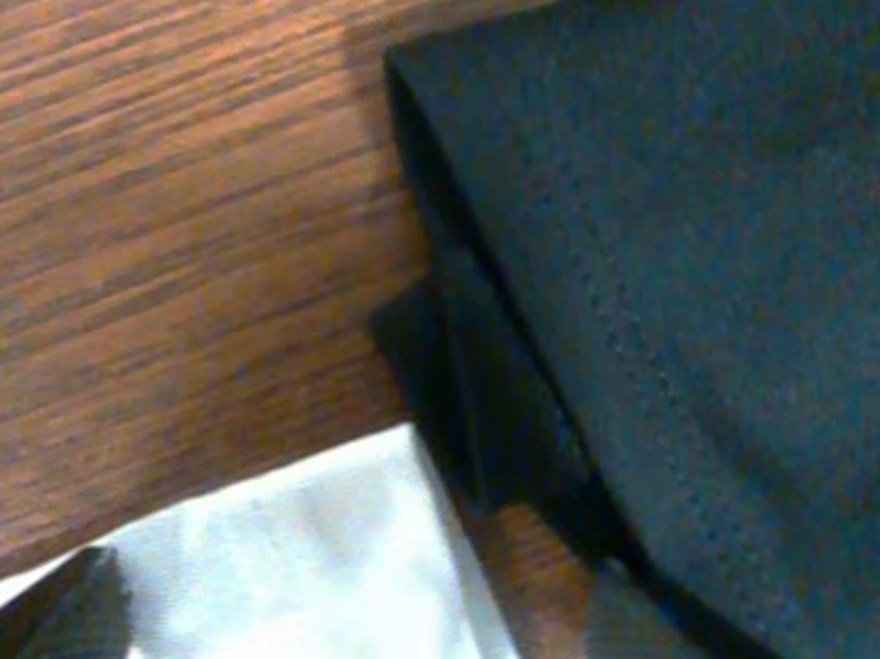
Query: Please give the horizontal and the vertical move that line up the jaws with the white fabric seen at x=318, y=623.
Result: Left: 0.005 m; down: 0.007 m.
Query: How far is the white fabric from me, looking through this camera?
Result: 0.100 m.
